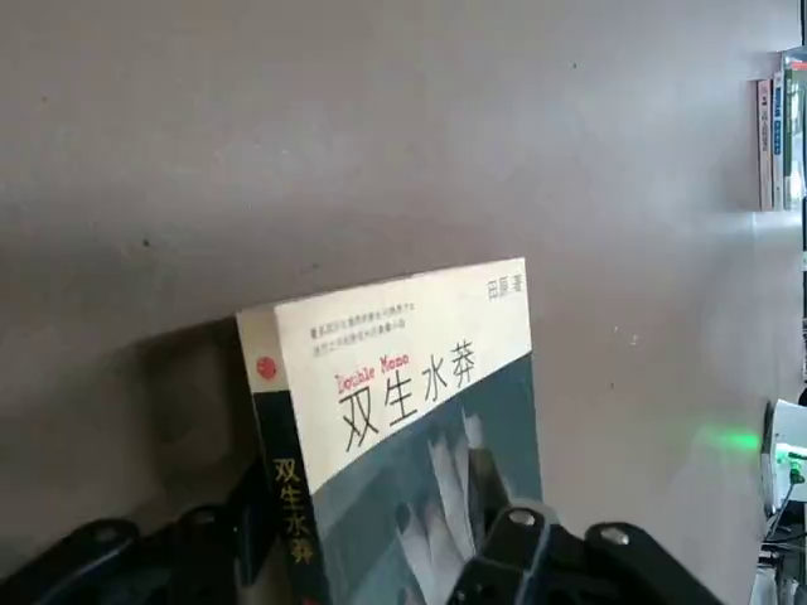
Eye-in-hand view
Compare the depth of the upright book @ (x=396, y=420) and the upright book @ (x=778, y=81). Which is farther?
the upright book @ (x=778, y=81)
